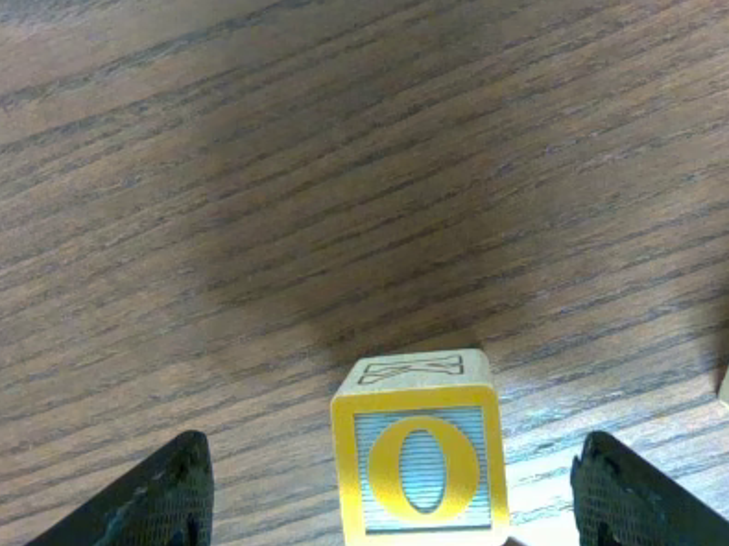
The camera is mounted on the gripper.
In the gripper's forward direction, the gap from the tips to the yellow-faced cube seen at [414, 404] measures 0.4 in.
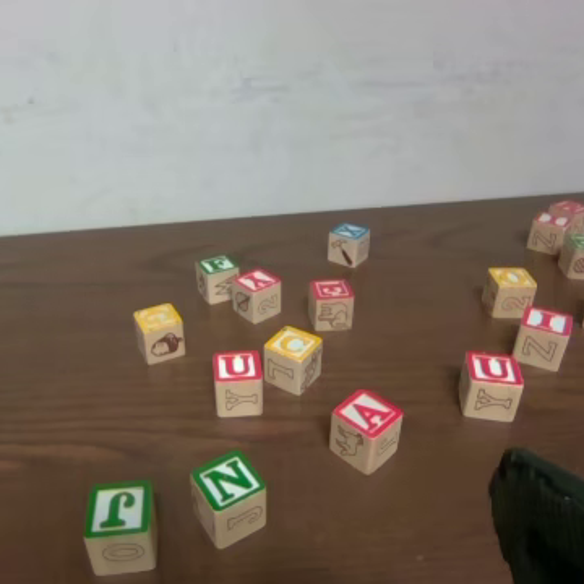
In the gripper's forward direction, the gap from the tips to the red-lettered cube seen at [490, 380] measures 7.5 in.
